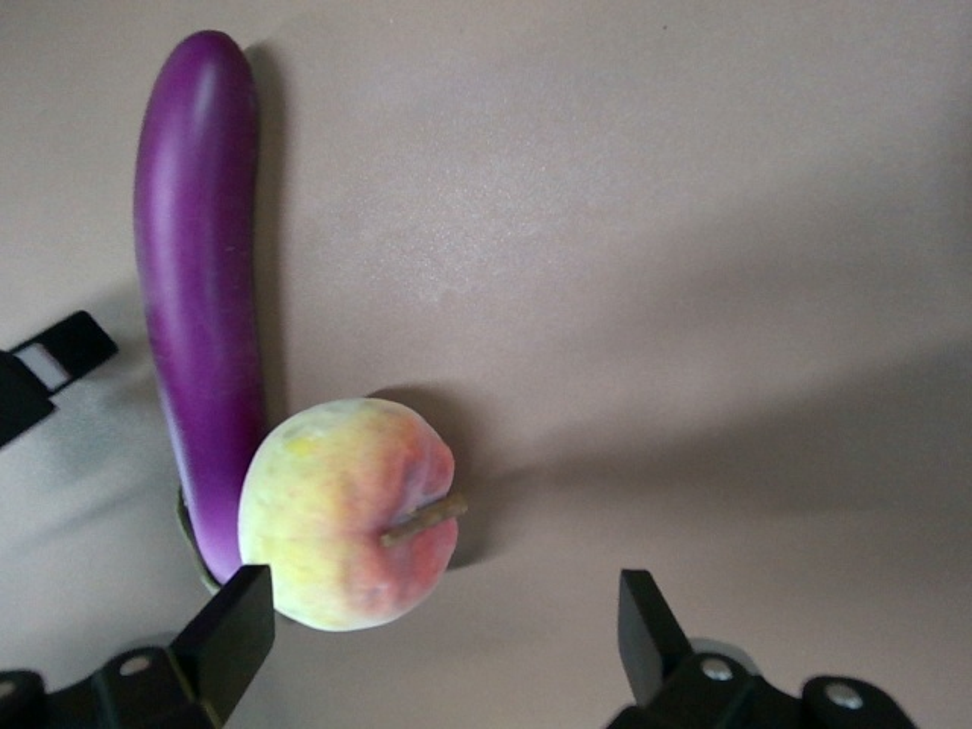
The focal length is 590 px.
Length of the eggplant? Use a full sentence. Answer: Taking its longest dimension, the eggplant measures about 20.3cm.
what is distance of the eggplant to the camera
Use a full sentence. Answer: The eggplant is at a depth of 20.3cm.
